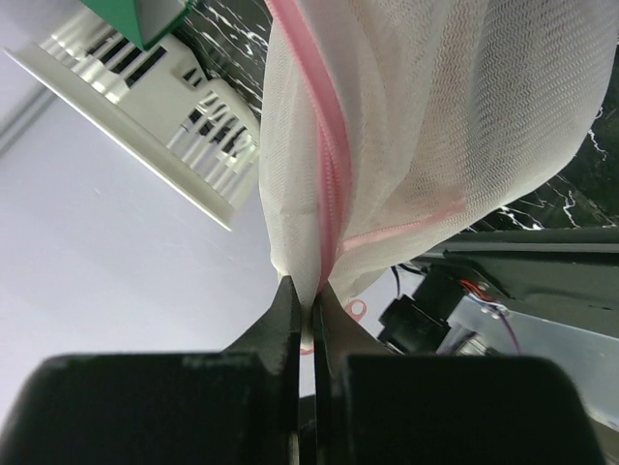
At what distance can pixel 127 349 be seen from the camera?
777 millimetres

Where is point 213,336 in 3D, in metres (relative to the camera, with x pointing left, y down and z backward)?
(0.214, 0.213, -0.807)

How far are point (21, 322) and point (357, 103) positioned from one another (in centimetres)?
88.8

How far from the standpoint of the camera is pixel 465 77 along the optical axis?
144 mm

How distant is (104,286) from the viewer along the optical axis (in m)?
0.771

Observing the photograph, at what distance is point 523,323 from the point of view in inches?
21.26

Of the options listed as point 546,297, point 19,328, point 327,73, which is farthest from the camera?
point 19,328

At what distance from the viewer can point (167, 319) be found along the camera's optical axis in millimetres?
791

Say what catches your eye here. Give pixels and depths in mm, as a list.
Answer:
- laundry bag (435,116): 150 mm

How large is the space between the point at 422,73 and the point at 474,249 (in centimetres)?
35.8

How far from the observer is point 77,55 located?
474 mm

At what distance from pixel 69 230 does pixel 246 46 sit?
0.593 metres

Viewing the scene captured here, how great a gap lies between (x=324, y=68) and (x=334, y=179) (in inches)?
1.27

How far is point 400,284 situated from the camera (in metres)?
0.872

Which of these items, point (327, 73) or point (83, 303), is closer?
point (327, 73)

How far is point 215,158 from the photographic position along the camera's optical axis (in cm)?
53.6

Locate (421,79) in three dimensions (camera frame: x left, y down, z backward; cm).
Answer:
(-3.9, -5.6, -13.5)

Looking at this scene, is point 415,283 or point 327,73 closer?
point 327,73
